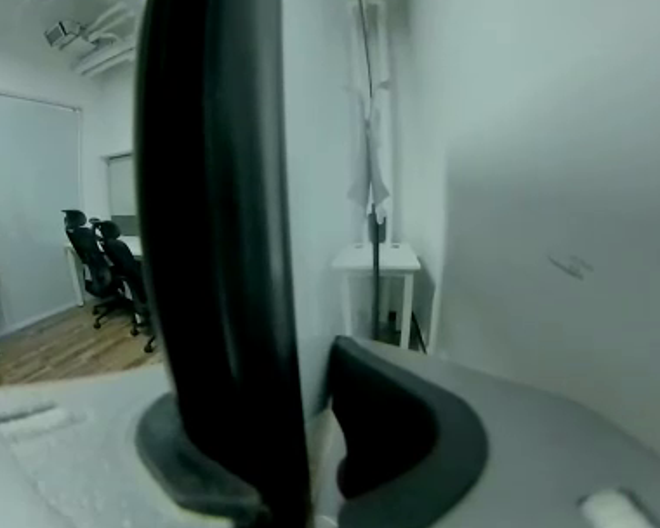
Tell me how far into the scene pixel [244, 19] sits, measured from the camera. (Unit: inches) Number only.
1.5
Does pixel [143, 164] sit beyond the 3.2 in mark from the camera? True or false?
false
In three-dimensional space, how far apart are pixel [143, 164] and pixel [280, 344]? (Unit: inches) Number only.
2.0
